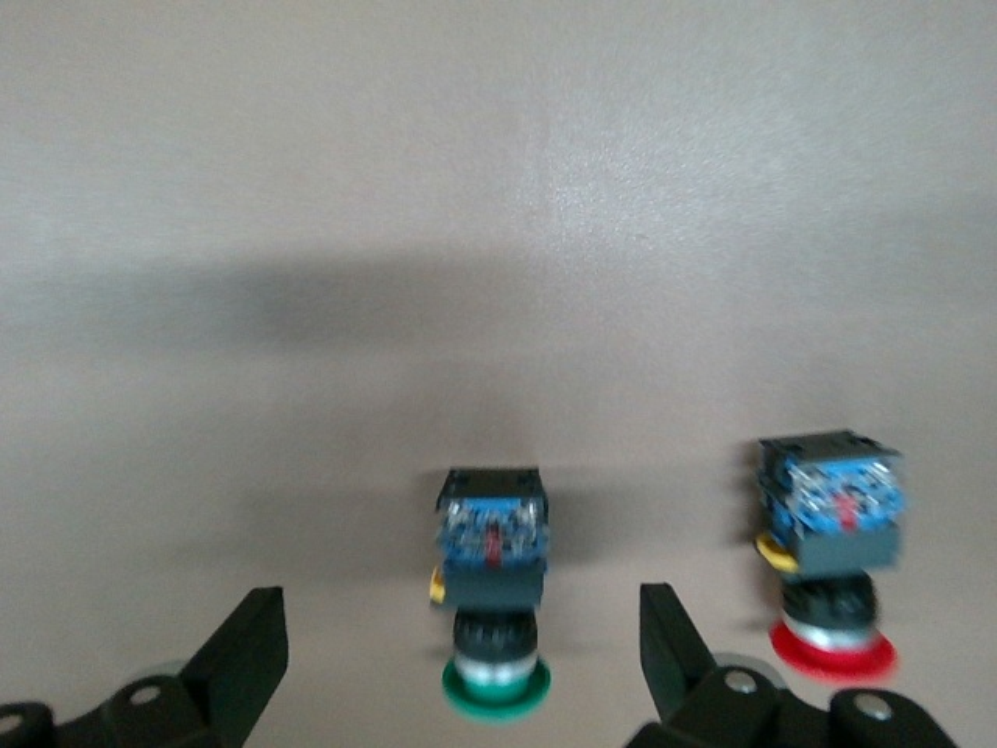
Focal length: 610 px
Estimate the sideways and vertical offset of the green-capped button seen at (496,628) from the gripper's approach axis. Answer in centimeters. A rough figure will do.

Right by 1 cm; down by 3 cm.

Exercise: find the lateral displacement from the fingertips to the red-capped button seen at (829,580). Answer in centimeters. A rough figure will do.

Right by 12 cm.

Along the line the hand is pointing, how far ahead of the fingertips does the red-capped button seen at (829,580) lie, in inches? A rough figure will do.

1 in.

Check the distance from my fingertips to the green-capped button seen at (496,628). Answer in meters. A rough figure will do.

0.04 m.

